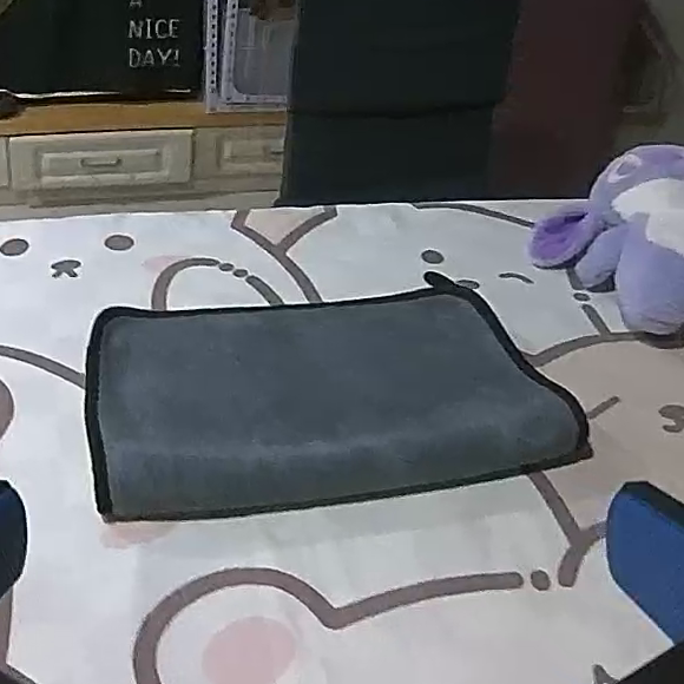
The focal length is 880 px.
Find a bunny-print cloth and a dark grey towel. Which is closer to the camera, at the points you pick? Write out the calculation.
Bunny-print cloth: at (355, 604), depth ≈ 44.6 cm
Dark grey towel: at (326, 403), depth ≈ 56.7 cm
Depths: 44.6 < 56.7
Answer: bunny-print cloth
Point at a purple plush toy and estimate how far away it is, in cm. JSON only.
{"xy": [673, 250], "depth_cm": 67.2}
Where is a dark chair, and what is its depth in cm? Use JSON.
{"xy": [402, 73], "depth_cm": 142.2}
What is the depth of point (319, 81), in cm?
138.3
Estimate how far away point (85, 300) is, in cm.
65.9
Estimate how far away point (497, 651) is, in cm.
42.5
